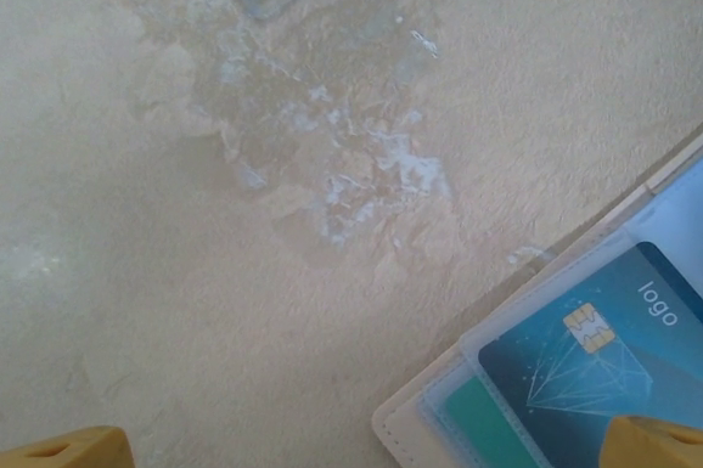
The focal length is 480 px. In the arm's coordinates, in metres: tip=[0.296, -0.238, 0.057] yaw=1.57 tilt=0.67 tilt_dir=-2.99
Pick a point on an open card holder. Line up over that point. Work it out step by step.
Open card holder: pixel (414, 426)
Going straight down, the gripper lands at: (378, 418)
Offset right in the image ≈ 0.010 m
Offset up in the image ≈ -0.002 m
Image right, in the arm's axes = (cos(yaw), sin(yaw)) = (cos(1.57), sin(1.57)) = (0.001, 1.000)
Image up, in the arm's axes = (-sin(yaw), cos(yaw)) = (-1.000, 0.001)
Move = offset right × image right + offset up × image up = 0.010 × (0.001, 1.000) + (-0.002) × (-1.000, 0.001) = (0.002, 0.010) m
Goal = tip + move = (0.296, -0.238) + (0.002, 0.010) = (0.298, -0.228) m
Distance to move = √(0.002² + 0.010²) = 0.010 m
Lined up already (within 0.02 m)? 0.010 < 0.02, so yes
